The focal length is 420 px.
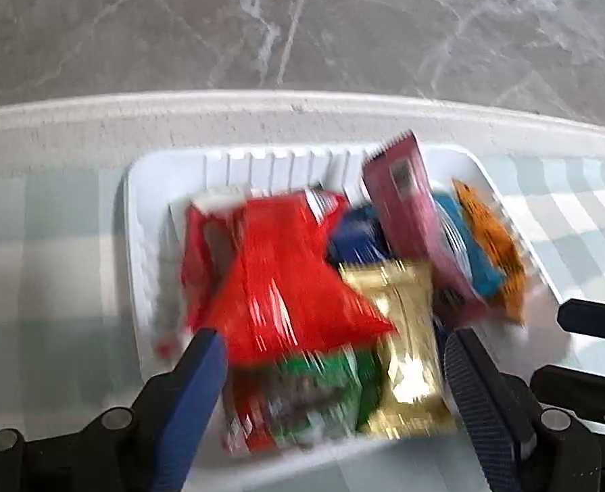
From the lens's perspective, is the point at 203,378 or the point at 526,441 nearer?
the point at 526,441

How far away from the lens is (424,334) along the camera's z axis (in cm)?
19.8

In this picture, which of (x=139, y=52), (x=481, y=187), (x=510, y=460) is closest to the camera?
(x=510, y=460)

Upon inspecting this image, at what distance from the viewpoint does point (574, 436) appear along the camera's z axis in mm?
64

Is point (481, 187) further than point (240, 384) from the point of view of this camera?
Yes

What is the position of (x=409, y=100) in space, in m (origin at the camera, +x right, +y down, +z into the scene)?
(0.085, -0.118, 0.316)

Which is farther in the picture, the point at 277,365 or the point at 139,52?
the point at 139,52

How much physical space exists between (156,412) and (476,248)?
227 millimetres

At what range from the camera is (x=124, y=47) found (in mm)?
211

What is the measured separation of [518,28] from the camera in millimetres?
274

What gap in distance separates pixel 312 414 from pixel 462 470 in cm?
10.8

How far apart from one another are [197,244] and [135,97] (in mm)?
115

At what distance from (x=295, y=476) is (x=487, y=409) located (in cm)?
14.3

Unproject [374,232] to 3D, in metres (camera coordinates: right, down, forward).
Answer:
(0.045, -0.009, 0.260)

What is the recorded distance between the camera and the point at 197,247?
0.200m

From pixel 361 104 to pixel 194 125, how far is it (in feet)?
0.405

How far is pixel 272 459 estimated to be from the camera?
0.170 meters

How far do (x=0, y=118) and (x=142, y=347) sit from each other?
6.84 inches

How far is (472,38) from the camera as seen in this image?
10.85 inches

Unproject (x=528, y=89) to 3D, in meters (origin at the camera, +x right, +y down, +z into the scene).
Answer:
(0.216, -0.151, 0.340)

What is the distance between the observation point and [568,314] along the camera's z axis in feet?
0.602

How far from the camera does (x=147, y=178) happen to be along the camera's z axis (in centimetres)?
24.4

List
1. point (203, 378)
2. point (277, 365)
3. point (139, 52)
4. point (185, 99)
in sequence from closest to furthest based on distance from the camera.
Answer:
point (203, 378)
point (277, 365)
point (139, 52)
point (185, 99)
